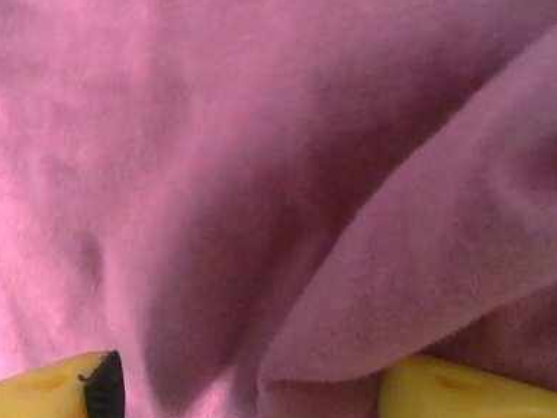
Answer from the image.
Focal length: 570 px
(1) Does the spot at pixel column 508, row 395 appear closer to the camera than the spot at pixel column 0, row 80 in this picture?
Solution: yes
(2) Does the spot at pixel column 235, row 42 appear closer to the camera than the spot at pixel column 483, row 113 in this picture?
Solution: no
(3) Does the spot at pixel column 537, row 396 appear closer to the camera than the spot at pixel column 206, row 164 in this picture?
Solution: yes
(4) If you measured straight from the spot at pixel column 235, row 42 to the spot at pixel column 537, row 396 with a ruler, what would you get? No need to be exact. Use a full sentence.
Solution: distance from the spot at pixel column 235, row 42 to the spot at pixel column 537, row 396 is roughly 70 millimetres
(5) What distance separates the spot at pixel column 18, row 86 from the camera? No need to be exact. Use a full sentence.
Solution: The camera is separated from the spot at pixel column 18, row 86 by 114 millimetres.
